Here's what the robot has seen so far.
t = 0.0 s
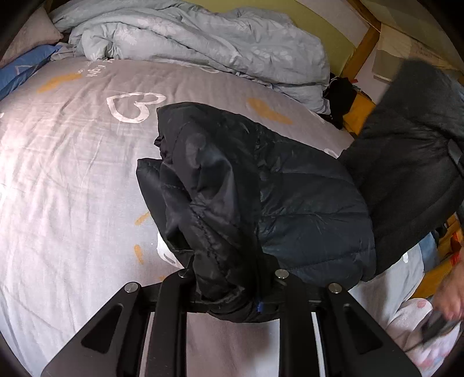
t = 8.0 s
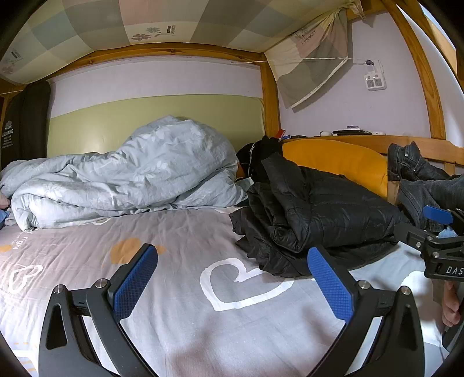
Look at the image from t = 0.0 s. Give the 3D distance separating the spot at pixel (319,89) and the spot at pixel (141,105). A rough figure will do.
About 70 cm
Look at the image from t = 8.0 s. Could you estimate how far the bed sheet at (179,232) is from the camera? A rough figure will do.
About 42 cm
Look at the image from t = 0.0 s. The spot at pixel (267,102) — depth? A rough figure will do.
About 48 cm
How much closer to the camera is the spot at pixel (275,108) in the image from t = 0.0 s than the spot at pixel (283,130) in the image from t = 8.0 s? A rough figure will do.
61 cm
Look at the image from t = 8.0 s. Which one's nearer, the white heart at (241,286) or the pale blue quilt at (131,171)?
The white heart
